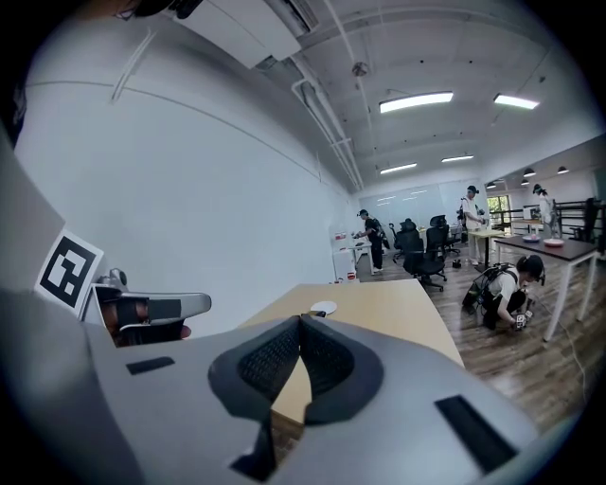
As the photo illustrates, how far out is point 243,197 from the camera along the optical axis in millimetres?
887

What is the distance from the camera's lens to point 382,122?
97.62 inches

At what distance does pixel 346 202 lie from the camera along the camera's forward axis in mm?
3905

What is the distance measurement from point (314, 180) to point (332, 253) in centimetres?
116.7

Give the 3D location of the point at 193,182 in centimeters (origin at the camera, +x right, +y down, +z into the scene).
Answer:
(-56.1, -31.9, 59.6)

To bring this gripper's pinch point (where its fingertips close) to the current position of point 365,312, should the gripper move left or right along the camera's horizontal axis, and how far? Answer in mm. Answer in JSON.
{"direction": "right", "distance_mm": 322}

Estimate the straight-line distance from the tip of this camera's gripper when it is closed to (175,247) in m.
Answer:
0.683

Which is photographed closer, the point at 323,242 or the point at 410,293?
the point at 410,293

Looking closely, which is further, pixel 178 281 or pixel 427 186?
pixel 427 186

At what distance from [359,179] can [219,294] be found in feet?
14.549

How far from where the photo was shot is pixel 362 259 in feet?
15.043

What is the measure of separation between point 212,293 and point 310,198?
5.119 feet

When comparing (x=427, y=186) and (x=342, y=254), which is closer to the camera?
(x=342, y=254)

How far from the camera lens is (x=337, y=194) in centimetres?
315.3

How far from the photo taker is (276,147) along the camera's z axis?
129.3 centimetres

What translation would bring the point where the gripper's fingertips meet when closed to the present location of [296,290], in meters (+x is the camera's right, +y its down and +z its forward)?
(-0.044, 0.332, 1.058)

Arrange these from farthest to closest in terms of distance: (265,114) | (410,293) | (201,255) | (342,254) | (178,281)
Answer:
(342,254), (265,114), (410,293), (201,255), (178,281)

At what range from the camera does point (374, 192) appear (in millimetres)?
4464

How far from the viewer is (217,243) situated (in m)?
0.696

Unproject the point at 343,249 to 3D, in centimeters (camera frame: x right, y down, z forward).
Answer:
(63.0, 8.2, 218.3)

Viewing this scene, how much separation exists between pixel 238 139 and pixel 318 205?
4.545ft

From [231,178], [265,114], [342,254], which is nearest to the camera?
[231,178]

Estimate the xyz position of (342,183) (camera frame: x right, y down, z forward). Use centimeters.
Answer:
(116.4, -180.6, 395.5)

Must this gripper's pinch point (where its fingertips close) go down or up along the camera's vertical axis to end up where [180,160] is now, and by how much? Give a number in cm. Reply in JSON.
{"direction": "up", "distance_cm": 47.6}

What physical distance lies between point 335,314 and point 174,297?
0.716m

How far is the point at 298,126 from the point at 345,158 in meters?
1.190

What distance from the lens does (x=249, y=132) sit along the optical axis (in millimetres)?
969
